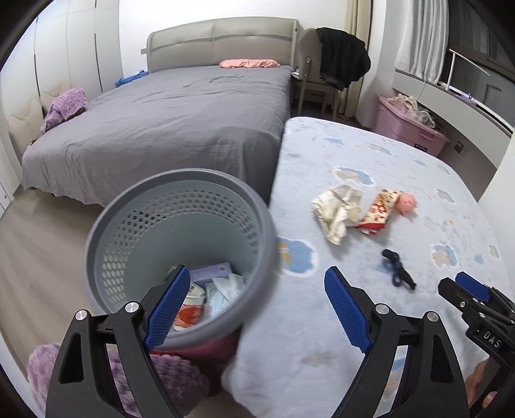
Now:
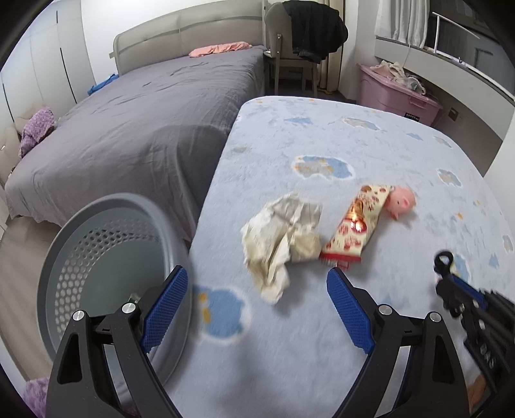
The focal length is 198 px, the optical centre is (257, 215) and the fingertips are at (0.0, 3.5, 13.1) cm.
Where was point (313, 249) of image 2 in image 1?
[357, 218]
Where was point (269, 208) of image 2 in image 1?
[330, 191]
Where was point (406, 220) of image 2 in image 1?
[409, 216]
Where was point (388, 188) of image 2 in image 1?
[398, 192]
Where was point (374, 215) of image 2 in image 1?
[390, 206]
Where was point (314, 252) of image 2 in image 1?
[358, 220]
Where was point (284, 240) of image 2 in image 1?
[341, 209]
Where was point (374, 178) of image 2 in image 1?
[388, 188]
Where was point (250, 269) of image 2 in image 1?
[323, 223]
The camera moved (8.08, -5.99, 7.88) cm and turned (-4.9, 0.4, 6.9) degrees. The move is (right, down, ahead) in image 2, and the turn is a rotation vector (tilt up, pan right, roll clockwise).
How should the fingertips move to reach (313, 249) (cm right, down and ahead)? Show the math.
Match in image 1: (357, 218)
Lens distortion: small
Corrected for the turn = (357, 218) rotated by (4.9, -0.4, -6.9) degrees = (354, 189)
Disparity in y = 189 − 249 = -60 px
Pixels from centre = 189 − 215 = -26 px
Depth = (focal length × move down − pixels from centre × move ahead) / disparity = (198 × (-5.99) − (-26) × 7.88) / (-60) = (-1186.02 − (-204.88)) / (-60) = -981.14 / (-60) = 16.4 cm
Right of the camera ≈ 4.8 cm
Down from the camera ≈ 2.9 cm
From the fingertips = (right, down, depth) − fingertips = (4.8, 2.9, 16.4) − (0.0, 3.5, 13.1) = (4.8, -0.6, 3.3) cm
Between the fingers? no
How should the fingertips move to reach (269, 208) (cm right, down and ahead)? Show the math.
Match in image 1: (330, 191)
Lens distortion: too large to triangulate
Estimated depth ≈ 17.1 cm
Right of the camera = (x − centre x) × depth / focal length = (269 − 257) × 17.1 / 198 = 1.0 cm
Down from the camera = (y − centre y) × depth / focal length = (208 − 215) × 17.1 / 198 = -0.6 cm
From the fingertips = (right, down, depth) − fingertips = (1.0, -0.6, 17.1) − (0.0, 3.5, 13.1) = (1.0, -4.1, 4.0) cm
Between the fingers? no
